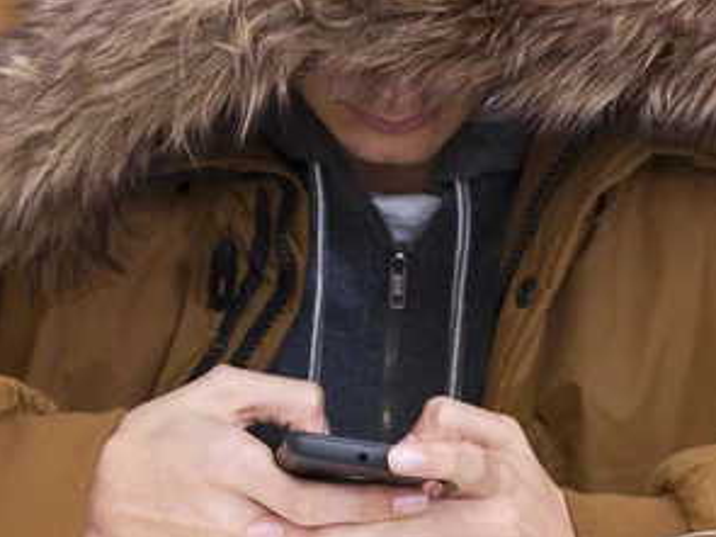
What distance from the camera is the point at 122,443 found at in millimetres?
1129

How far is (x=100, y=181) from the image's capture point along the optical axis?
4.24ft

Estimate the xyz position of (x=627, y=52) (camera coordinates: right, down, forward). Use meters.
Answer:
(0.18, -0.15, 1.19)

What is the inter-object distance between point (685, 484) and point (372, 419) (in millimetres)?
391

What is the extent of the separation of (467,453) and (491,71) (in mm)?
297

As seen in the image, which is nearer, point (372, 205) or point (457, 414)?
point (457, 414)

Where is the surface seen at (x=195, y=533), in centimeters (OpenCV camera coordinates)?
(-10, 16, 107)

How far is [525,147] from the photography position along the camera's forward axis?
4.67 ft

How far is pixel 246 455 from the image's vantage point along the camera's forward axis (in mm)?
1084

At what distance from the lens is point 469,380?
1.45 meters

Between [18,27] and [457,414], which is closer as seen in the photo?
[457,414]

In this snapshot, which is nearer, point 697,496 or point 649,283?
point 697,496

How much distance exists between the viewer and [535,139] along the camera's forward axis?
1.42 m

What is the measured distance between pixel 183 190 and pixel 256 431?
206 mm

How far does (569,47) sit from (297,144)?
0.29m

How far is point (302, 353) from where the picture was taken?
143cm

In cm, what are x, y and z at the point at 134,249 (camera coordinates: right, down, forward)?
(-18, -2, 142)

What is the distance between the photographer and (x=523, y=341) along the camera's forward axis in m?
1.40

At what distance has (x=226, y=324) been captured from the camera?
1.43 metres

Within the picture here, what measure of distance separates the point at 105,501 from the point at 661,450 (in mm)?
526

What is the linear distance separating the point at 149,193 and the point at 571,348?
0.37m
